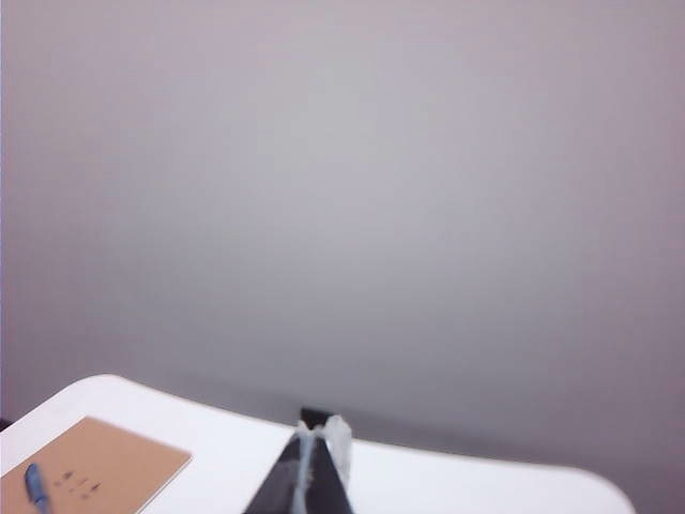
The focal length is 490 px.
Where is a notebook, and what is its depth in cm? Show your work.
Pixel: (97, 471)
Endpoints: (19, 465), (185, 465)
Size in pixels = 185 - 19 = 166 px
Physical size ≈ 19.3 cm
Depth = focal length × physical size / size in pixels = 490 × 19.3 / 166 = 57.0 cm
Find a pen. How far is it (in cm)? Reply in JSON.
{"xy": [34, 487], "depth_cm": 51.6}
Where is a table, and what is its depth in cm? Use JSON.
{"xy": [450, 483], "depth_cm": 50.8}
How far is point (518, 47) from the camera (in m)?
0.643
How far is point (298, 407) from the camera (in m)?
1.063
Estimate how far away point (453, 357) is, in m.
0.862
